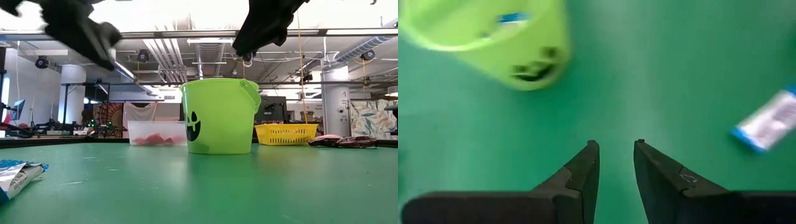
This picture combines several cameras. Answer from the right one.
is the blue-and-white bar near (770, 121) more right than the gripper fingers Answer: yes
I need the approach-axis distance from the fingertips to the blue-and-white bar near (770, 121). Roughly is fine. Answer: approximately 0.10 metres
